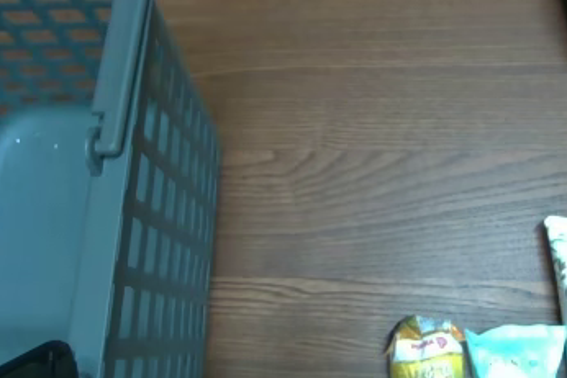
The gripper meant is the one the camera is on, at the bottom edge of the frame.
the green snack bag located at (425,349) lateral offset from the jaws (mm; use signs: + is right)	+59
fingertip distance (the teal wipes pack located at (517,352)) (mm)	375
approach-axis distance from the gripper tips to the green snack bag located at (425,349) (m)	0.249
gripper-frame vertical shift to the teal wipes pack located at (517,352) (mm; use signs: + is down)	+239
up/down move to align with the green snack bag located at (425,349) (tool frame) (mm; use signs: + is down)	+229
